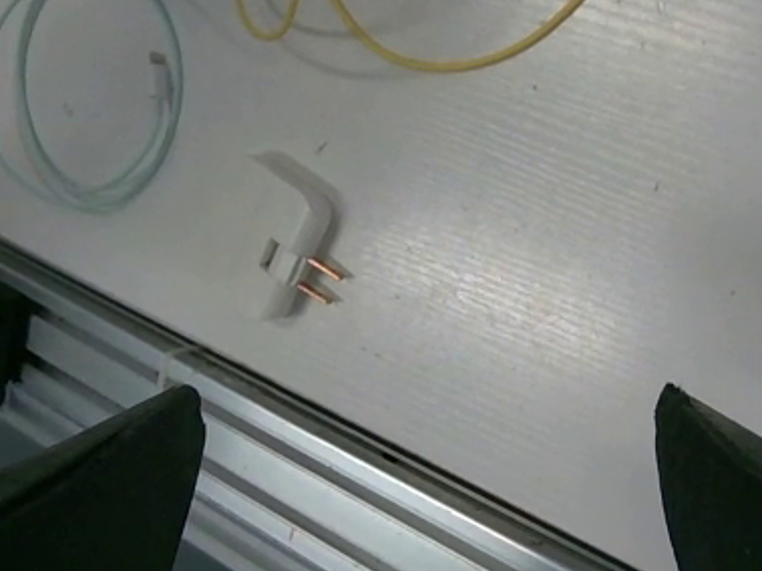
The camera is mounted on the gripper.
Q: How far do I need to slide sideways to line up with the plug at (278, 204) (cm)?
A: That's 7 cm to the left.
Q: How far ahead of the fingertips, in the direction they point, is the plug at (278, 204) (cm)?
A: About 17 cm along the axis.
